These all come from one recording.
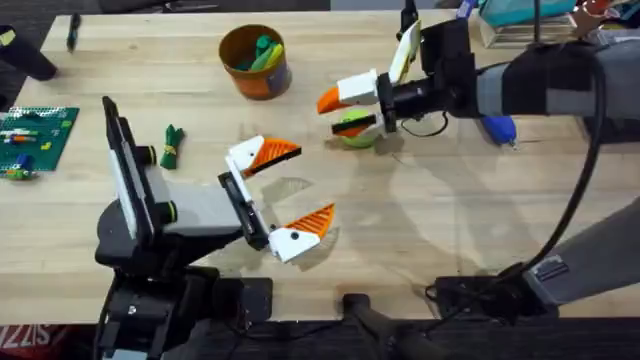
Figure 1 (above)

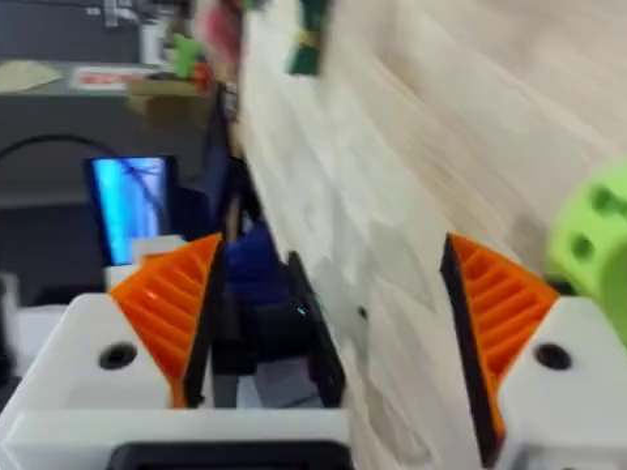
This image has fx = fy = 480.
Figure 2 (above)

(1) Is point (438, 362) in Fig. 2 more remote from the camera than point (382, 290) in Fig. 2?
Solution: No.
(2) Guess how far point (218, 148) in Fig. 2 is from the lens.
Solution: 43.7 inches.
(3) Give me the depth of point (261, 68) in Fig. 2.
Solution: 29.9 inches.
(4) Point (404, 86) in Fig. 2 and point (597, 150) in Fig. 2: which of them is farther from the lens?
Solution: Point (404, 86) in Fig. 2.
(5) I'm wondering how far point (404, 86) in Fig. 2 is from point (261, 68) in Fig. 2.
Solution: 18.9 inches.
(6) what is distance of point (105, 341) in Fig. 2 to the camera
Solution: 5.9 inches.
